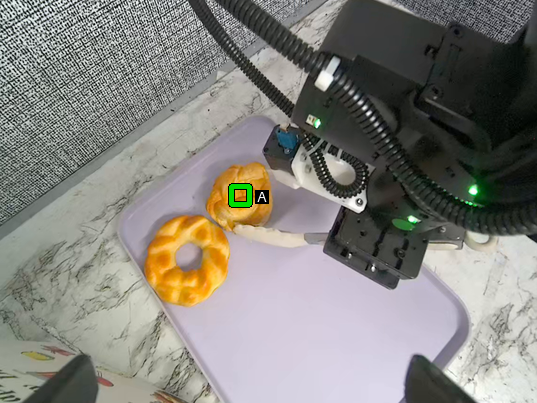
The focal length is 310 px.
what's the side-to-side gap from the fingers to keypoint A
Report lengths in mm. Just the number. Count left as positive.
+3

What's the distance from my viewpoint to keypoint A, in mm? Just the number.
386

